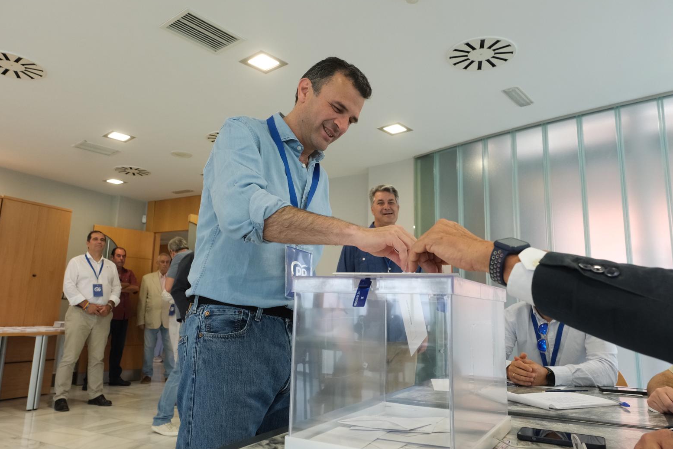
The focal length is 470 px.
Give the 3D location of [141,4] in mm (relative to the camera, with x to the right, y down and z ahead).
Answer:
(-1198, -1347, 2892)

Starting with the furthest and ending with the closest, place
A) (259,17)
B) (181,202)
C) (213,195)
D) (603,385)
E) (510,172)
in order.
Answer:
(181,202) > (510,172) > (259,17) > (603,385) > (213,195)

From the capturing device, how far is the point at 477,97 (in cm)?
410

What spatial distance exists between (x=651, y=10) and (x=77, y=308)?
5.37m

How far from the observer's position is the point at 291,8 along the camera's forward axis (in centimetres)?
292

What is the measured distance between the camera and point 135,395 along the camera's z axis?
532 centimetres

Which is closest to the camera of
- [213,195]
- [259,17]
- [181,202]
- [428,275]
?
[428,275]

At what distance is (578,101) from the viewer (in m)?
4.18

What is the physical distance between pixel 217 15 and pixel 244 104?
52.3 inches

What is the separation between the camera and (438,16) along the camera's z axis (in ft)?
9.77

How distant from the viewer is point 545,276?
1.94 feet

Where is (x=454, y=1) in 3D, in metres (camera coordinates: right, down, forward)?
(0.71, -1.34, 2.83)

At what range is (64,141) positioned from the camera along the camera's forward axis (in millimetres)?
5285

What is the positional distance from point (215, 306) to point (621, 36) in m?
3.37

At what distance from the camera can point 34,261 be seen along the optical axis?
17.0 feet

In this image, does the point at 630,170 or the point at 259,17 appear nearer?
the point at 259,17

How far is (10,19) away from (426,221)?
14.1 feet

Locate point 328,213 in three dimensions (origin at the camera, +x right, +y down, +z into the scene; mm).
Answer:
(-27, -36, 1489)

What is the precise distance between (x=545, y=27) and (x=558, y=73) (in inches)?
27.8

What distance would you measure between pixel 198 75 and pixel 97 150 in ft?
8.27

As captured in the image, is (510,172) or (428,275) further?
(510,172)

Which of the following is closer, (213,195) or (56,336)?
(213,195)

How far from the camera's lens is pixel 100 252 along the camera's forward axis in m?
5.09
